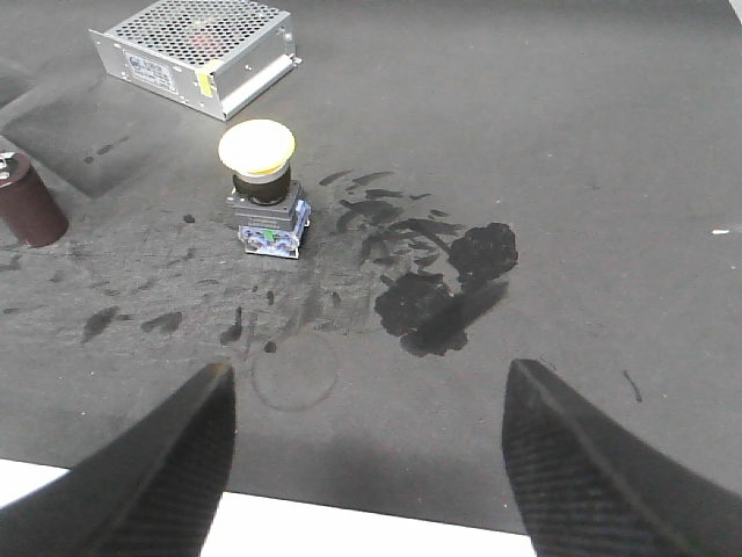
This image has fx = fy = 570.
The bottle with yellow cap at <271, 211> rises 3 in from the table.
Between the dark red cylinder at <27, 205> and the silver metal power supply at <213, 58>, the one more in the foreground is the dark red cylinder.
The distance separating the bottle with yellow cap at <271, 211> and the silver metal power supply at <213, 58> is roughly 6 in.
